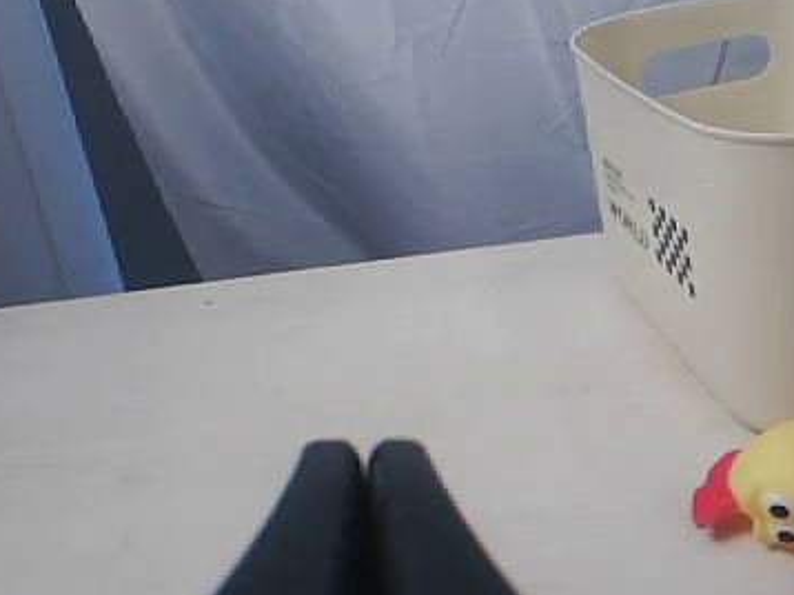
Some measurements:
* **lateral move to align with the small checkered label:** right: 13.7 cm
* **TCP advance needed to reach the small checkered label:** 34.6 cm
